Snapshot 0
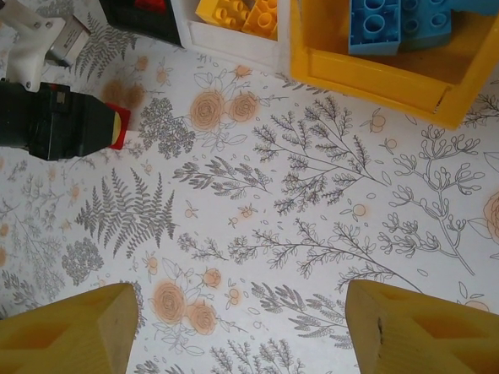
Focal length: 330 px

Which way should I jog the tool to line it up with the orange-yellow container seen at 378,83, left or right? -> right
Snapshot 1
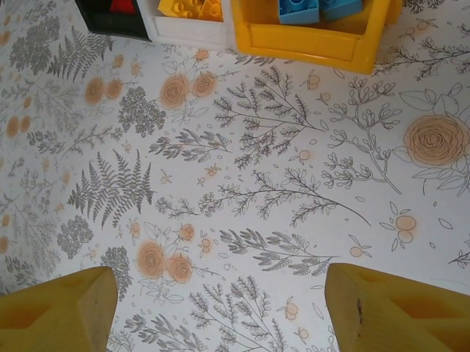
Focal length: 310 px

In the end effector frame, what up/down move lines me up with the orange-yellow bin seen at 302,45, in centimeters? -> up by 5.0
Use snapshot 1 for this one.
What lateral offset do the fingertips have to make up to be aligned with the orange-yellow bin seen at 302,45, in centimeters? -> right by 7.0
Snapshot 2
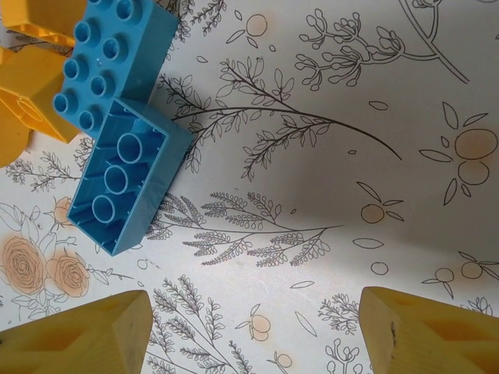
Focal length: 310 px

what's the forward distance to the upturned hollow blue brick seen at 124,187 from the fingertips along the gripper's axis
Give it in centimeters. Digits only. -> 5.4
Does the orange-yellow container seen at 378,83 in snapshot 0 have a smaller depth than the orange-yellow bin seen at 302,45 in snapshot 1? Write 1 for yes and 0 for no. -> 1
